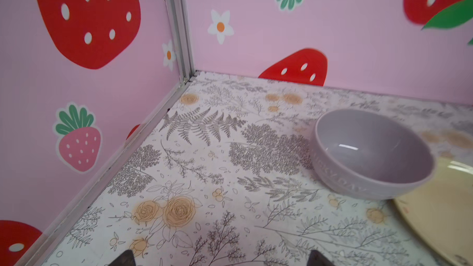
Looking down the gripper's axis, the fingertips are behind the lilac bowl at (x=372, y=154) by 159 mm.
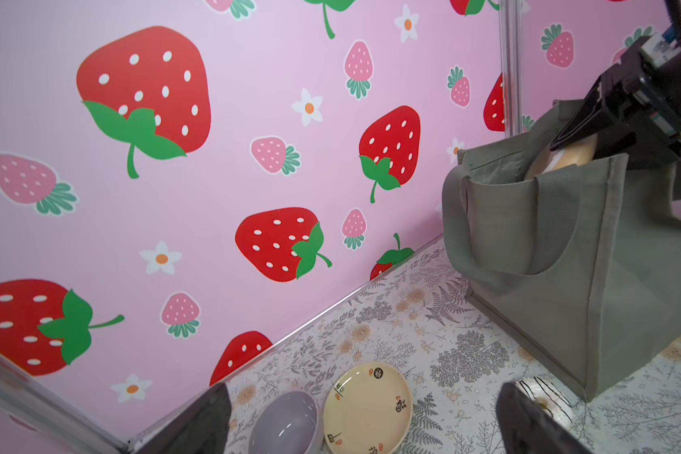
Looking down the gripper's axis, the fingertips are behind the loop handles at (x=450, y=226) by 289 mm.
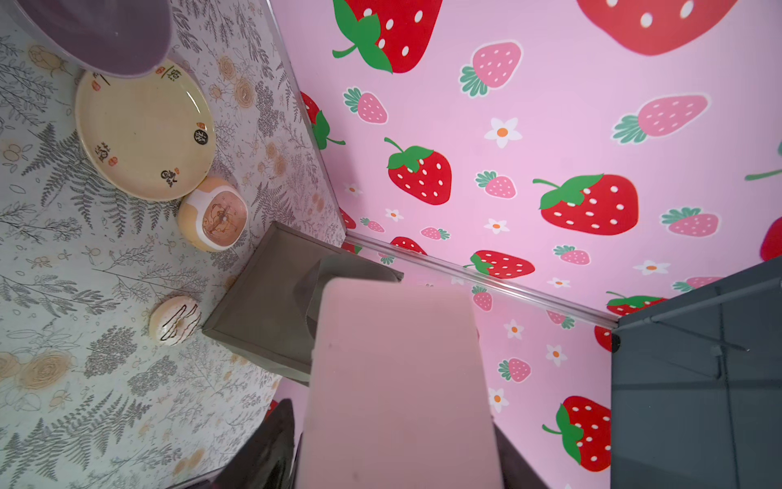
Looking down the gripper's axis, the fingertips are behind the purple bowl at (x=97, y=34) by 260 mm.
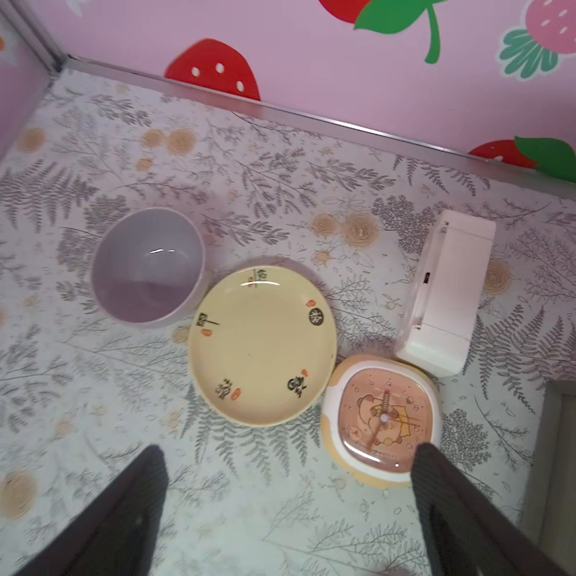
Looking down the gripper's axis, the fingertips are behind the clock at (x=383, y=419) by 141 mm.
